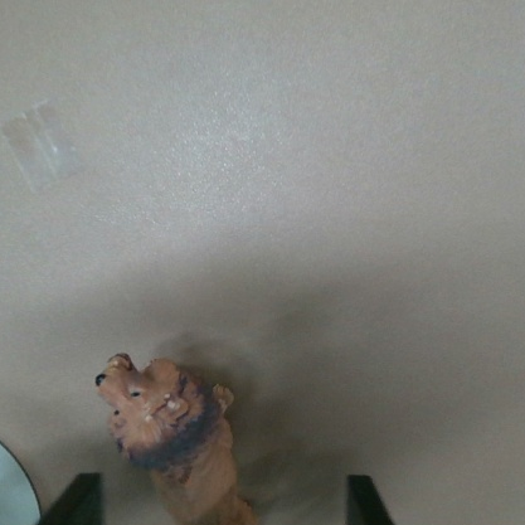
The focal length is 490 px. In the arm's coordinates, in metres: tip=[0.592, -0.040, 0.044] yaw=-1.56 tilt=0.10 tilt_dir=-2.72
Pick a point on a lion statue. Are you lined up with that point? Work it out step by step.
Lion statue: pixel (180, 465)
Going straight down, the gripper lands at: (225, 484)
Offset right in the image ≈ -0.014 m
Offset up in the image ≈ 0.016 m
Image right, in the arm's axes = (cos(yaw), sin(yaw)) = (cos(-1.56), sin(-1.56)) = (0.011, -1.000)
Image up, in the arm's axes = (-sin(yaw), cos(yaw)) = (1.000, 0.011)
Move = offset right · image right + offset up · image up = -0.014 · (0.011, -1.000) + 0.016 · (1.000, 0.011) = (0.016, 0.014) m
Target = tip + move = (0.592, -0.040) + (0.016, 0.014) = (0.608, -0.026) m
Length of the move = √(0.016² + 0.014²) = 0.021 m
Lined up (within 0.02 m)? 0.021 ≥ 0.02, so no
